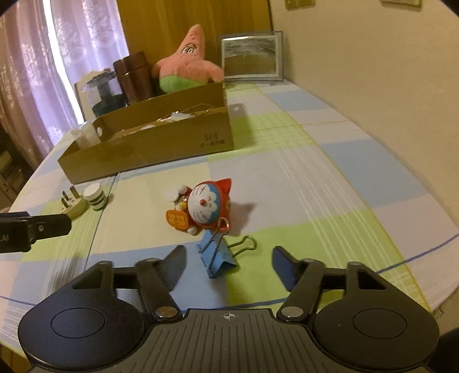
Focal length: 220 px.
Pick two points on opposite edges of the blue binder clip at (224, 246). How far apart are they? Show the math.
Real size ≈ 5.3 cm
Endpoints: (201, 257), (251, 236)
Size in pixels = √((251 - 201)² + (257 - 236)²) = 54 px
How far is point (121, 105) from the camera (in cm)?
60.3
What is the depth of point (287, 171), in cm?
27.4
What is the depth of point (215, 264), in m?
0.18
